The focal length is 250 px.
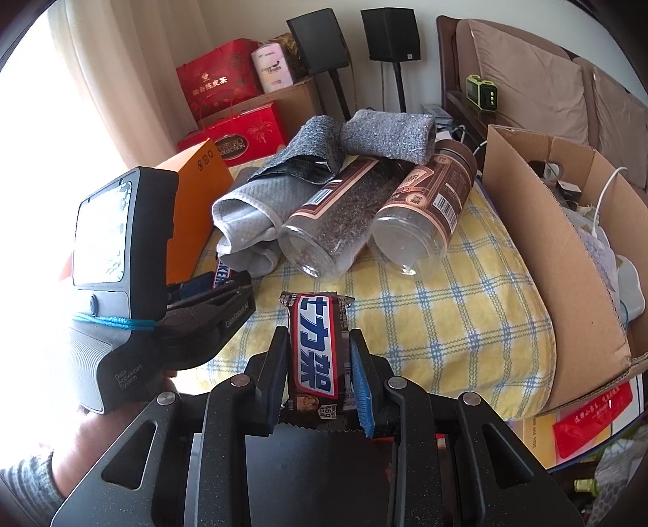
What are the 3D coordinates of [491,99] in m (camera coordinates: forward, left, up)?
(0.424, -0.462, 0.453)

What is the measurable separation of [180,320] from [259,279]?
0.404 feet

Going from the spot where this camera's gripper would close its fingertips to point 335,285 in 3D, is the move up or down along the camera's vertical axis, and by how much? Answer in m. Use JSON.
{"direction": "up", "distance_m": 0.023}

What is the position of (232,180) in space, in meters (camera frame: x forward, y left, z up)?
(0.375, 0.139, 0.146)

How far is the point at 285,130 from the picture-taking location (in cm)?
68.2

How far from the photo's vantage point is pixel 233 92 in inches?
22.53

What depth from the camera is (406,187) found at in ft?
0.602

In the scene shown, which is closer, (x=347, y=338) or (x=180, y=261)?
(x=347, y=338)

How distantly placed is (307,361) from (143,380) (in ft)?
0.250

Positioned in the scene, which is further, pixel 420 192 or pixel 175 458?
pixel 420 192

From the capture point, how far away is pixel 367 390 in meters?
0.072

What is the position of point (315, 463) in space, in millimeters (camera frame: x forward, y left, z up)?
(155, 2, -154)

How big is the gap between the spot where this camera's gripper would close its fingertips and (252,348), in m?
0.084

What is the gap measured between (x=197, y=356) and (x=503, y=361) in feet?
0.653

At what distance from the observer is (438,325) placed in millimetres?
165

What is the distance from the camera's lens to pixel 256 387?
0.072 metres

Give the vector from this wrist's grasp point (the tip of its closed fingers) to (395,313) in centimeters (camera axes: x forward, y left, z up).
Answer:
(5.3, -5.8, 0.3)

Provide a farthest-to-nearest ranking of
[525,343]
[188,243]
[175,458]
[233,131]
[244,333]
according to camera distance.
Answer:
[233,131]
[188,243]
[244,333]
[525,343]
[175,458]

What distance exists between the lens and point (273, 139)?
622mm

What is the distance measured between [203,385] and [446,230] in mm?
233

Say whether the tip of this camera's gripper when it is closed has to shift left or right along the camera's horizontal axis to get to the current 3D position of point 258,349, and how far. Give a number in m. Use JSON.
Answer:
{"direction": "left", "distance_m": 0.048}

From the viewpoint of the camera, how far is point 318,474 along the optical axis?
0.477 feet

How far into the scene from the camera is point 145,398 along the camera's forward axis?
82 mm

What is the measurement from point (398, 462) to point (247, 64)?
833mm

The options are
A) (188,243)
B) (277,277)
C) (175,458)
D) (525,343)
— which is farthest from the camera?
(188,243)

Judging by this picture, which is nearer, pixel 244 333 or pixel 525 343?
pixel 525 343
